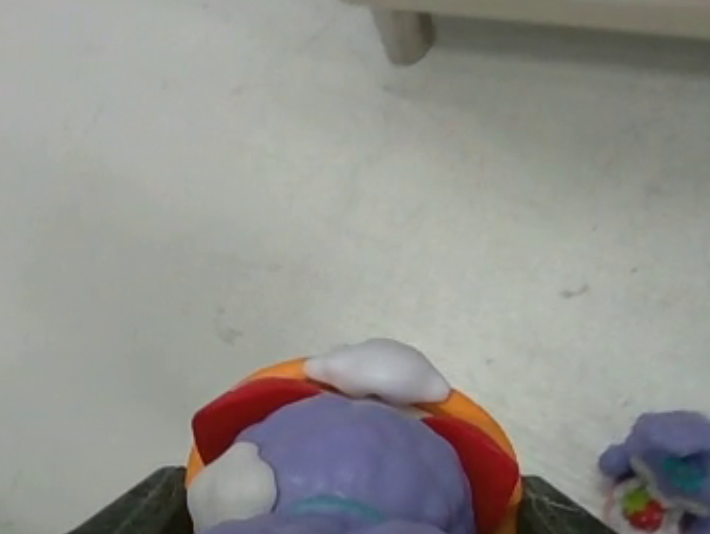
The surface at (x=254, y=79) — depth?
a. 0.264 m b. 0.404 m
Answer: b. 0.404 m
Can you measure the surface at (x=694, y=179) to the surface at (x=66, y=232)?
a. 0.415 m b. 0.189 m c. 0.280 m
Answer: c. 0.280 m
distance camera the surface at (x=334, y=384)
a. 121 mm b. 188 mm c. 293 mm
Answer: a. 121 mm
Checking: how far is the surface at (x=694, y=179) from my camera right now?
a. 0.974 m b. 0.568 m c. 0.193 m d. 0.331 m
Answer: d. 0.331 m
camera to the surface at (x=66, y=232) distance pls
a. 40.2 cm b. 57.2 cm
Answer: a. 40.2 cm
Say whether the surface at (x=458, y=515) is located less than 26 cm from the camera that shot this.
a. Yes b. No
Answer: a. Yes
